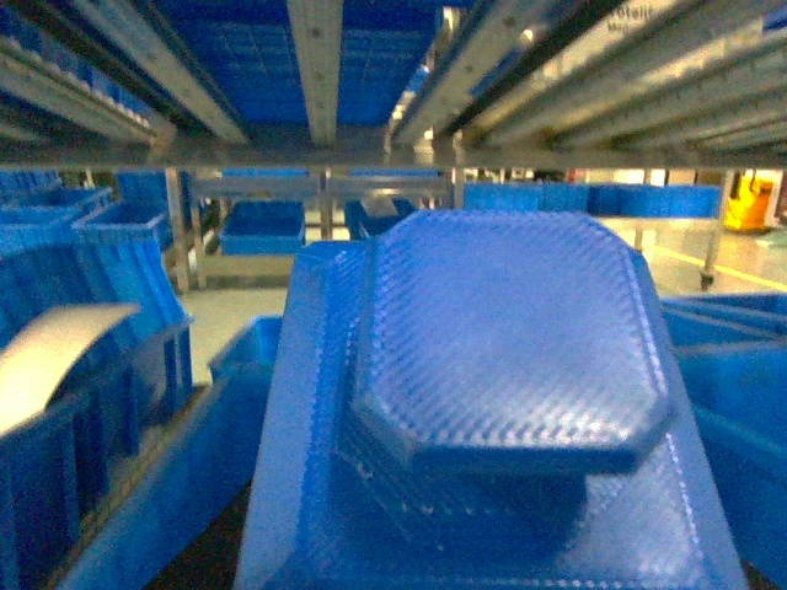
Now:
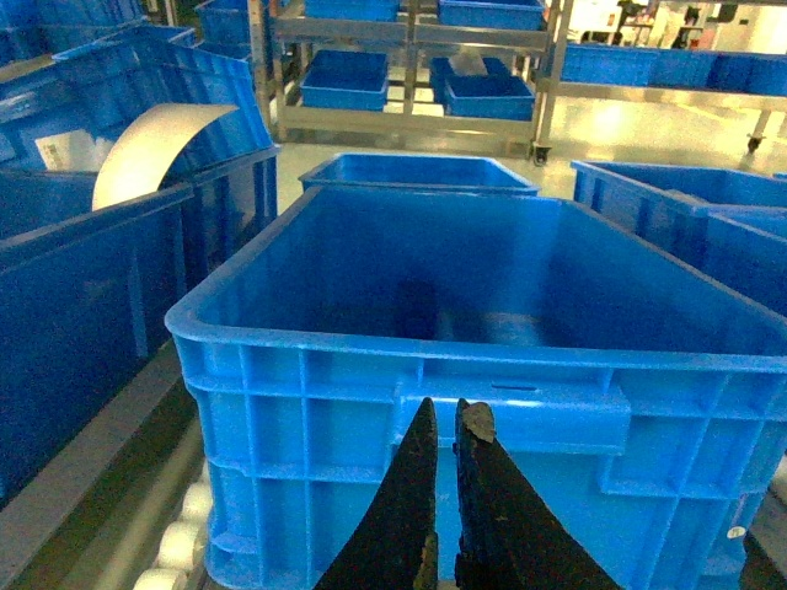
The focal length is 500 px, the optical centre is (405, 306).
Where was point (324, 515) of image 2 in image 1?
out of view
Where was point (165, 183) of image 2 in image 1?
[56, 396]
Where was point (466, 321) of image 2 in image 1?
hidden
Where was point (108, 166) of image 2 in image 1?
out of view
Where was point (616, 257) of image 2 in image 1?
hidden
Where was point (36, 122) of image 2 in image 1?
out of view
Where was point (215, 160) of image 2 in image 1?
[118, 351]
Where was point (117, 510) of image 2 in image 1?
out of view
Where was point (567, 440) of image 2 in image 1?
out of view
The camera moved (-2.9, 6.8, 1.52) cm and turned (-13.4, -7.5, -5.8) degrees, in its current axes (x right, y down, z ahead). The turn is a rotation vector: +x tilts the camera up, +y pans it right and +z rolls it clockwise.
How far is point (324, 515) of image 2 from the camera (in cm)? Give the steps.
Match in image 1: out of view, so can't triangulate
Estimated depth ≈ 26.2 cm
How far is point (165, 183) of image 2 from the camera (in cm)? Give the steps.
Match in image 1: (56, 396)
Lens distortion: small
Without the rotation = (56, 396) rotated by (13.4, 7.5, 5.8) degrees = (147, 246)
Shift in y = 246 − 183 = 63 px
Pixels from centre = 246 − 306 = -60 px
Depth = (focal length × move down − pixels from centre × move ahead) ÷ shift = (500 × 6.8 − (-60) × 1.52) ÷ 63 = (3400 − (-91.2)) ÷ 63 = 3491.2 ÷ 63 = 55.4 cm
